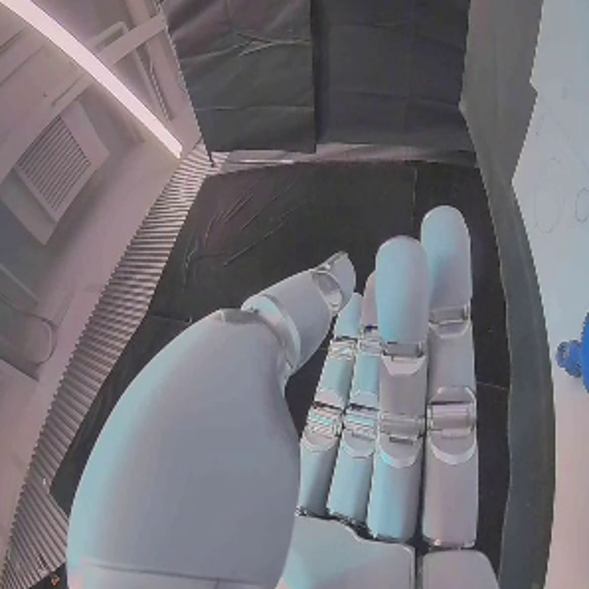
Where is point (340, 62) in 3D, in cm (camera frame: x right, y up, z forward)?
(19.1, 74.9, 95.9)

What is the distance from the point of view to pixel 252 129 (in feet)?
4.219

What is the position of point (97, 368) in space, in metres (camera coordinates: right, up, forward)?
(-0.942, -0.248, 1.055)

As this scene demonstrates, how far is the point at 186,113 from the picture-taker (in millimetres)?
2208

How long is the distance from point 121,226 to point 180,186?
19.27 inches

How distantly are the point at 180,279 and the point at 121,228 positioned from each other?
882 millimetres

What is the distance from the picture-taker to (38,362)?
3.738 feet

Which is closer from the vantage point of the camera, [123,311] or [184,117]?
[123,311]

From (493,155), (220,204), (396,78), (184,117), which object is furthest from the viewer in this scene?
(184,117)

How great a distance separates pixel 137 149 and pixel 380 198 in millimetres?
1949

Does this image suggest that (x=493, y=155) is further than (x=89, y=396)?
No

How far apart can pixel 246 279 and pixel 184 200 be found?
2.504 feet

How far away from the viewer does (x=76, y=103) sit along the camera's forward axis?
4.687 ft

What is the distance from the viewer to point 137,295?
1.210 m

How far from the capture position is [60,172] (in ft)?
4.537

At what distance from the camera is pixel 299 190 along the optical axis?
120.1 centimetres

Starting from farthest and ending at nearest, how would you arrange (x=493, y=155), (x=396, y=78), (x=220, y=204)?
(x=220, y=204) → (x=396, y=78) → (x=493, y=155)

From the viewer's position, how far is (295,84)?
1061 millimetres

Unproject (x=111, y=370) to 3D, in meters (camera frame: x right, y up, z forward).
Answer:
(-0.816, -0.243, 1.007)

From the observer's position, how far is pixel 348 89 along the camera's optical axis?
104.4cm

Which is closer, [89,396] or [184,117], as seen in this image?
[89,396]

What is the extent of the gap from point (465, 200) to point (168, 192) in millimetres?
1627

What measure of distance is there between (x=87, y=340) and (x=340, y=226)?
1.345 m
